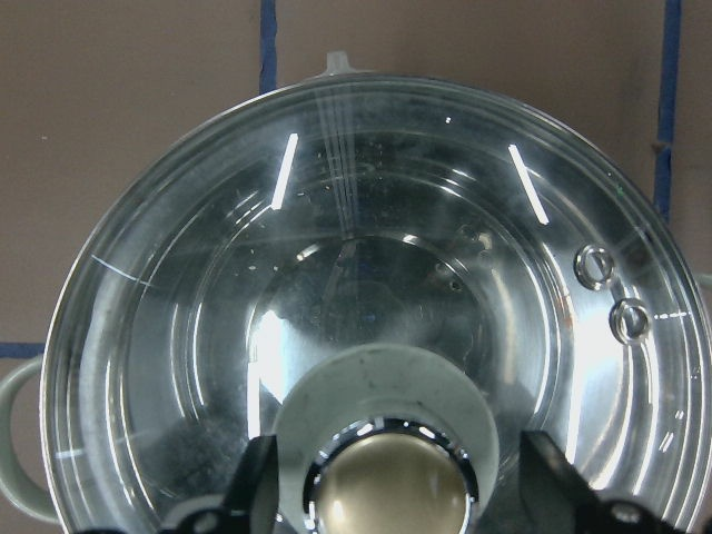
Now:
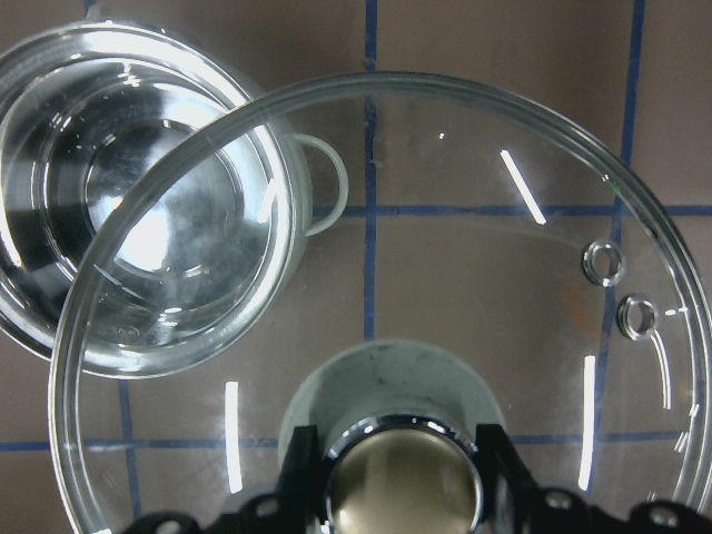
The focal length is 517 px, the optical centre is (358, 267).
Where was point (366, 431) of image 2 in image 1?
moved
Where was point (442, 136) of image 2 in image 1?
out of view
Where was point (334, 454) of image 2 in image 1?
moved
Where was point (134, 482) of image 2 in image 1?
out of view
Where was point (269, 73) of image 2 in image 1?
hidden
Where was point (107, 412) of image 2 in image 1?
out of view
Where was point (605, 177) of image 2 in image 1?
moved
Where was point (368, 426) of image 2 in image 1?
moved
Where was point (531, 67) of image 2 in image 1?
out of view
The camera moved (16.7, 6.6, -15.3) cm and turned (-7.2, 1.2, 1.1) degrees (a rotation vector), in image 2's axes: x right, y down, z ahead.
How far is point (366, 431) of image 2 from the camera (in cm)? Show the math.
In image 1: it moved, so can't triangulate
Depth ≈ 13.2 cm
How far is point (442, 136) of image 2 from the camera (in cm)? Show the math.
In image 1: out of view, so can't triangulate
Depth ≈ 46.5 cm
